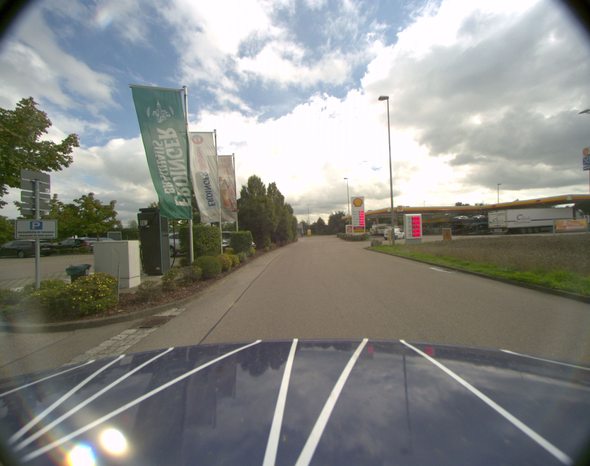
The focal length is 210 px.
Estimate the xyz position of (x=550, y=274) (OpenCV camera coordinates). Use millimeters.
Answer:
(6803, 1035, 5550)

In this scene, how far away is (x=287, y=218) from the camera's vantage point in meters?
22.1

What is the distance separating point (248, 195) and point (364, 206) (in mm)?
23070

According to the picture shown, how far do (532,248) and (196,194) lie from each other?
15261 mm

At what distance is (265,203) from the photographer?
53.2 ft

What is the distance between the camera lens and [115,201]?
67.9 ft

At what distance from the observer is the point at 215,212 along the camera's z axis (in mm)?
10071

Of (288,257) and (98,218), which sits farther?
(98,218)

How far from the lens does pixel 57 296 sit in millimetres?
4281

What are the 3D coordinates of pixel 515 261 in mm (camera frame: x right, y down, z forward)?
(7487, 905, 7077)

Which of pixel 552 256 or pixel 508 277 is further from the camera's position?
pixel 552 256

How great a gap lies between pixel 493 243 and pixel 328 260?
34.6ft

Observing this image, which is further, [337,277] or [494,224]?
[494,224]

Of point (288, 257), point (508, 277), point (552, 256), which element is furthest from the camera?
point (288, 257)

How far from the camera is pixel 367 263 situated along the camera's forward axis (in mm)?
10543

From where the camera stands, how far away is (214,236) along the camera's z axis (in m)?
8.79

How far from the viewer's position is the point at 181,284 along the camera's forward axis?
6587 mm

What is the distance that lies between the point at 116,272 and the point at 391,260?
11326 millimetres

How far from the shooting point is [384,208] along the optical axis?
4174cm

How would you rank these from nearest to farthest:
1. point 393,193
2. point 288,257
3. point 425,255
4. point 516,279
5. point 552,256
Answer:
point 516,279 < point 552,256 < point 425,255 < point 288,257 < point 393,193

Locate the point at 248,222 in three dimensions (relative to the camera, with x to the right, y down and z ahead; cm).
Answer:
(-360, -95, 1551)

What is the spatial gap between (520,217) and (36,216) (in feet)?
200

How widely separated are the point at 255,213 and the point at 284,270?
741cm
